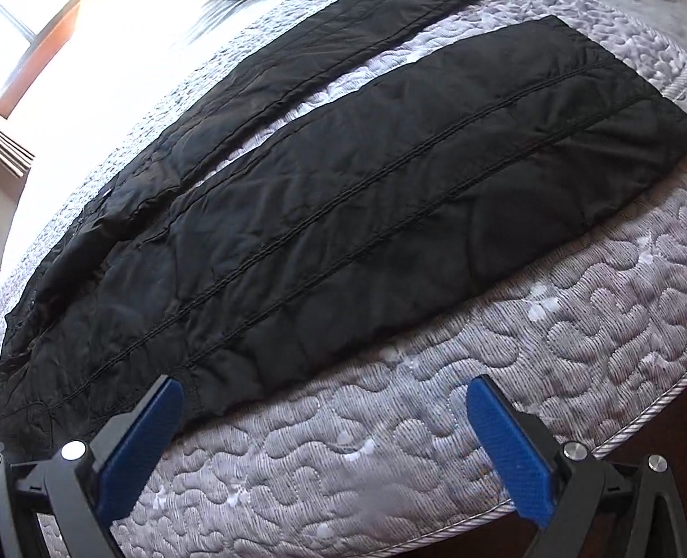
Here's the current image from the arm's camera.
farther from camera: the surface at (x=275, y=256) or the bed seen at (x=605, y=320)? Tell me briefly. Probably the surface at (x=275, y=256).
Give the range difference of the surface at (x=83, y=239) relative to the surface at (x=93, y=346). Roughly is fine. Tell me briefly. 5 cm more distance.
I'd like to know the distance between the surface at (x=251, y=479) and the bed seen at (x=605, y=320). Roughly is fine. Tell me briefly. Looks like 23 cm.
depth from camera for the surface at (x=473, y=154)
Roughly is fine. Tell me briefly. Approximately 21 cm.
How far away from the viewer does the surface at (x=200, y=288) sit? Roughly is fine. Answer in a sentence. The surface at (x=200, y=288) sits about 25 cm away.
